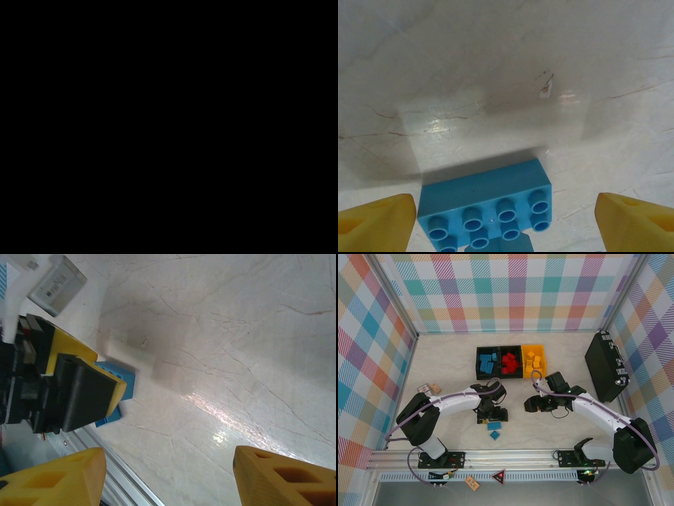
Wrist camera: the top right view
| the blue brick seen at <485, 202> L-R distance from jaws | left: 9 mm |
